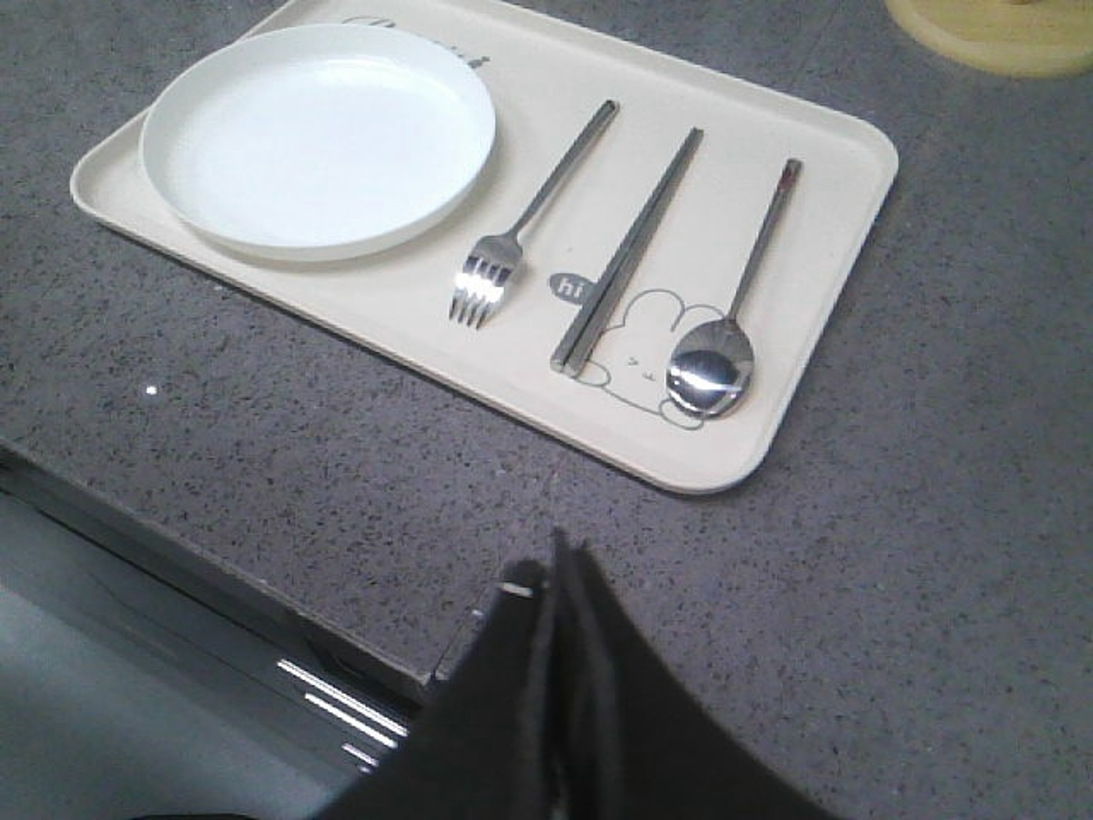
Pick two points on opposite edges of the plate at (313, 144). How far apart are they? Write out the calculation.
Actual span: about 18.3 cm
Edges: (140, 142), (492, 142)
Span in pixels = 492 - 140 = 352 px
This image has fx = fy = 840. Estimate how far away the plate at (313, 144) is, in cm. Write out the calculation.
Depth = focal length * actual span / span in pixels = 840 * 18.3 / 352 = 43.7 cm
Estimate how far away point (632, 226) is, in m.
0.43
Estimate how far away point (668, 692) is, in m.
0.08
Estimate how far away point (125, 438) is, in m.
0.36
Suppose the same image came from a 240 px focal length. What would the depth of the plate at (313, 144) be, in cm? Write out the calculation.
Depth = focal length * actual span / span in pixels = 240 * 18.3 / 352 = 12.5 cm
